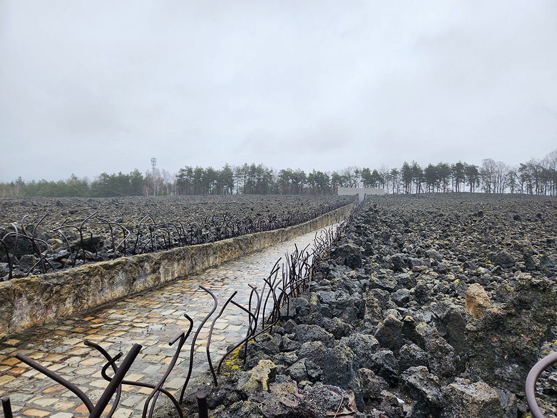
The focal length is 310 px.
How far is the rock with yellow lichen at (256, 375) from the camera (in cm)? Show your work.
Endpoints: (238, 390), (271, 360)
Real size ~ 29.3 cm
Size in the image = sqrt((271 - 238)**2 + (390 - 360)**2) = 45 px
Distance from the camera = focal length * real size / size in the image = 310 * 29.3 / 45 = 201.8 cm
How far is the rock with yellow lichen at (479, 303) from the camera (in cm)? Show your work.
Endpoints: (477, 283), (477, 318)
Real size ~ 33.7 cm
Size in the image = 318 - 283 = 35 px
Distance from the camera = focal length * real size / size in the image = 310 * 33.7 / 35 = 298.5 cm
